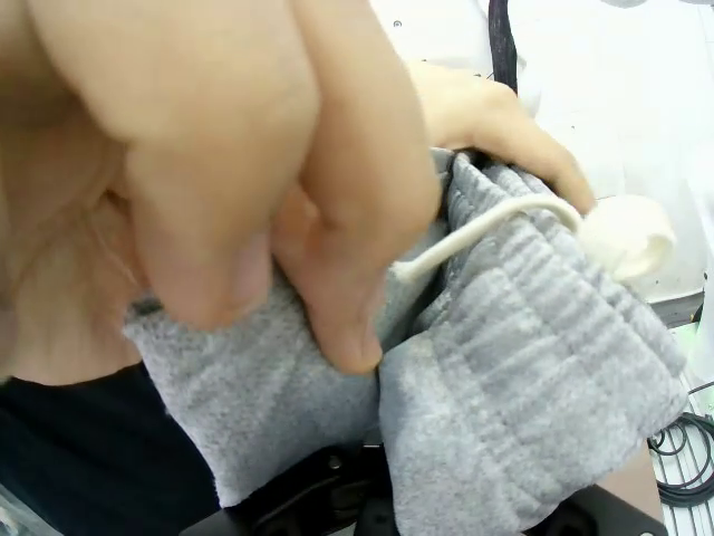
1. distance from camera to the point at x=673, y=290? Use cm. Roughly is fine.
158
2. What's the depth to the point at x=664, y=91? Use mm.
1195
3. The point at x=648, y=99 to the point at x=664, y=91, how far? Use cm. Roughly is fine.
9
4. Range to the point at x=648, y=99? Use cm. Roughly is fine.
124
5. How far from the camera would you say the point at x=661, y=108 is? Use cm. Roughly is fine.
124
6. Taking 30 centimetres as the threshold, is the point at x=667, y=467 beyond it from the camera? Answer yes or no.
Yes.
